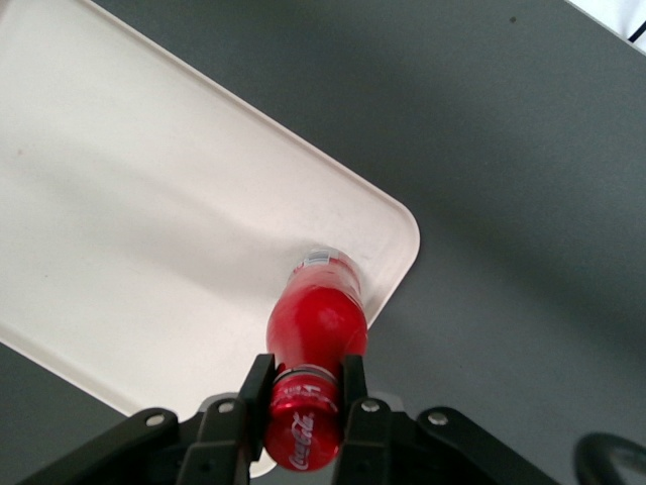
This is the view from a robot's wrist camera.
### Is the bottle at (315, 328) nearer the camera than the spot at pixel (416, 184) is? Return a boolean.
true

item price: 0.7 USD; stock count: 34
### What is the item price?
0.7 USD

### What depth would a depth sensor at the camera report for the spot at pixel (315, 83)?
Around 30.3 centimetres.

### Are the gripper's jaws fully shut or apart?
Apart, around an object

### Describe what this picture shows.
A black gripper holds a red Coca-Cola bottle over the corner of a cream tray on a dark grey surface.

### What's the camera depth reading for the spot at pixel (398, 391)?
Roughly 33.1 centimetres.

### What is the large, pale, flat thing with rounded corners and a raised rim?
It is a cream-coloured tray.

